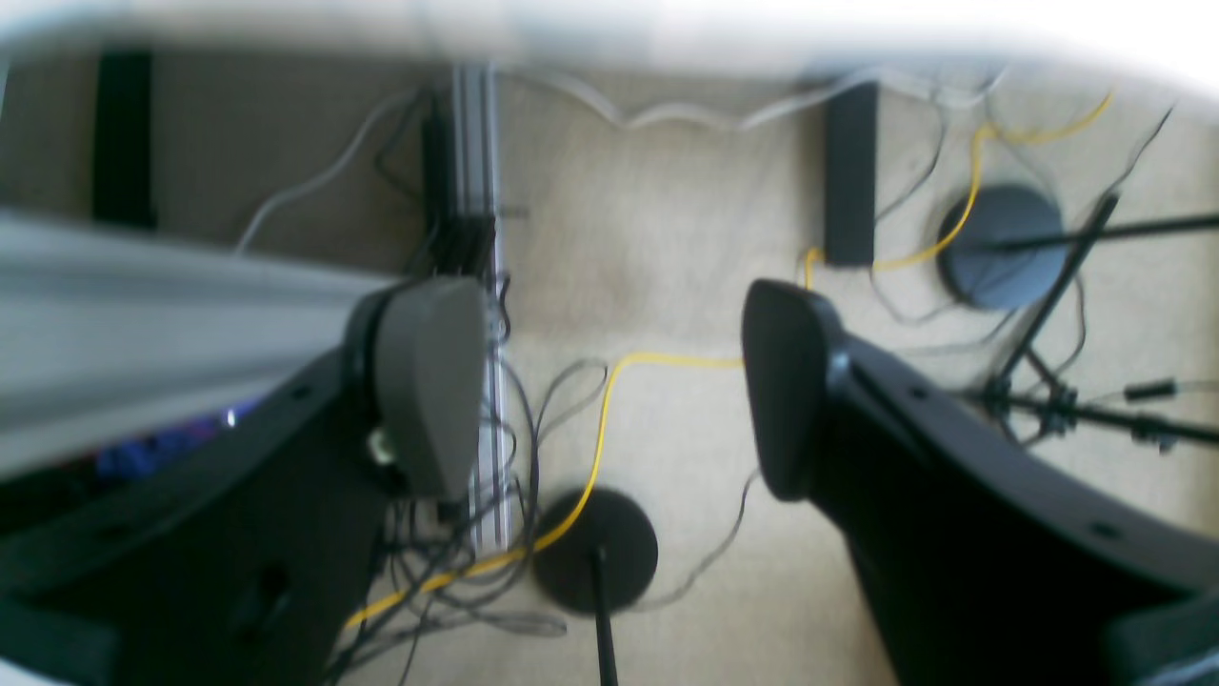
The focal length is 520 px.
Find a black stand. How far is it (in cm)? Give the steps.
Location: (594, 570)
Edges: (534, 563), (638, 598)
Size in pixels = √((638 − 534)² + (598 − 563)²) = 110 px
Physical size ≈ 19.0 cm
Distance = focal length × physical size ÷ size in pixels = 520 × 19.0 ÷ 110 = 89.8 cm
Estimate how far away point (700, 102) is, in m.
0.875
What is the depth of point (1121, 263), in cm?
96.4
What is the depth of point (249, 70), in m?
0.820
